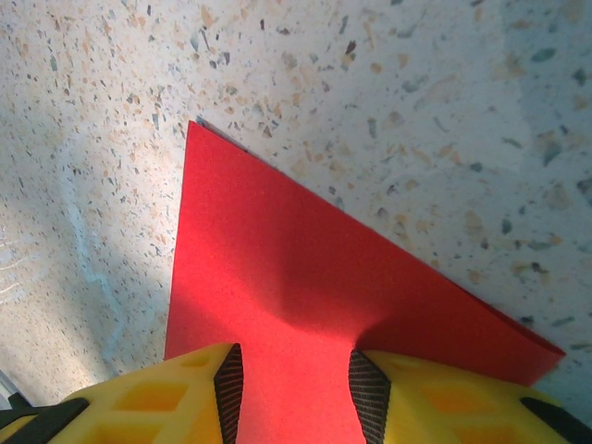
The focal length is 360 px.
Give me the depth of the spot at pixel (34, 169). Answer: 16.5 cm
the depth at the spot at pixel (29, 122)? Answer: 15.0 cm
Guess how far the spot at pixel (230, 348) is from the lens. Answer: 8.5 cm
Give me the range from the camera to the spot at pixel (284, 312). Answer: 9.9 cm
Length of the straight line joining the spot at pixel (34, 169) and the spot at pixel (29, 122)? Answer: 2.4 cm
Report the depth value at the spot at pixel (280, 360). Answer: 10.7 cm
what is distance of the spot at pixel (268, 411) to the camera Answer: 12.2 cm
